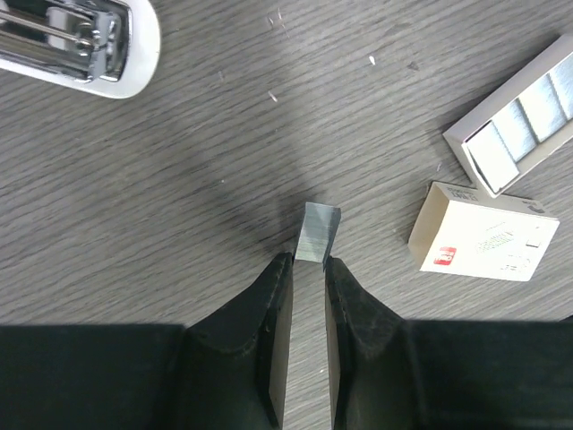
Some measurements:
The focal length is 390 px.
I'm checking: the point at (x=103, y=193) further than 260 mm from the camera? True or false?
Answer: False
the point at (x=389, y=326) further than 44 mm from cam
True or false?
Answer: True
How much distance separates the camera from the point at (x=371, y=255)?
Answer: Approx. 161 mm
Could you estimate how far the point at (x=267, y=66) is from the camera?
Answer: Approx. 121 mm
